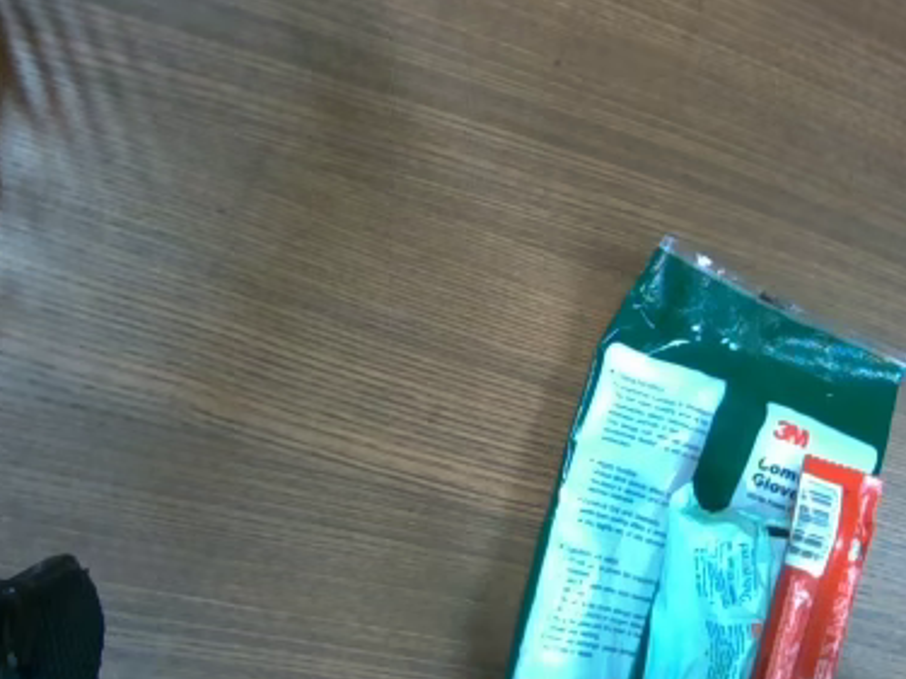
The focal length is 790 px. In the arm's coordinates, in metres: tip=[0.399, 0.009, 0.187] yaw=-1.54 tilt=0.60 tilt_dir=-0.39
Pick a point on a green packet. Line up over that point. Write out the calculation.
Green packet: at (728, 392)
Spot straight below the gripper: (394, 455)
Offset right in the picture ≈ 0.129 m
Offset up in the picture ≈ 0.024 m
Picture right, in the arm's axes = (cos(yaw), sin(yaw)) = (cos(-1.54), sin(-1.54)) = (0.031, -1.000)
Picture up, in the arm's axes = (-sin(yaw), cos(yaw)) = (1.000, 0.031)
Move = offset right · picture right + offset up · picture up = 0.129 · (0.031, -1.000) + 0.024 · (1.000, 0.031) = (0.028, -0.128) m
Target = tip + move = (0.399, 0.009) + (0.028, -0.128) = (0.427, -0.119) m
Distance to move = √(0.028² + (-0.128)²) = 0.131 m
Lined up to begin with (within 0.02 m)? 0.131 ≥ 0.02, so no
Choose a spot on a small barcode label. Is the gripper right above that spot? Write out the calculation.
Small barcode label: at (820, 498)
Spot straight below the gripper: (394, 455)
Offset right in the picture ≈ 0.147 m
Offset up in the picture ≈ -0.014 m
Picture right, in the arm's axes = (cos(yaw), sin(yaw)) = (cos(-1.54), sin(-1.54)) = (0.031, -1.000)
Picture up, in the arm's axes = (-sin(yaw), cos(yaw)) = (1.000, 0.031)
Move = offset right · picture right + offset up · picture up = 0.147 · (0.031, -1.000) + (-0.014) · (1.000, 0.031) = (-0.009, -0.147) m
Target = tip + move = (0.399, 0.009) + (-0.009, -0.147) = (0.390, -0.138) m
Distance to move = √((-0.009)² + (-0.147)²) = 0.147 m
Lined up (within 0.02 m)? 0.147 ≥ 0.02, so no
